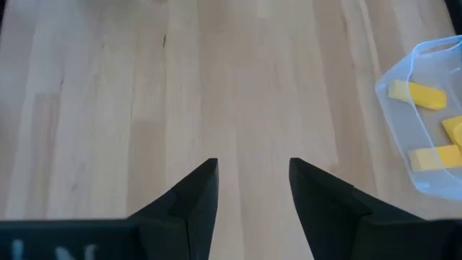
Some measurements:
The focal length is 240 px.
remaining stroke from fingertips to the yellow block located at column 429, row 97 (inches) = 9.4
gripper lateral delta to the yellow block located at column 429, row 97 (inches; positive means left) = -11.0
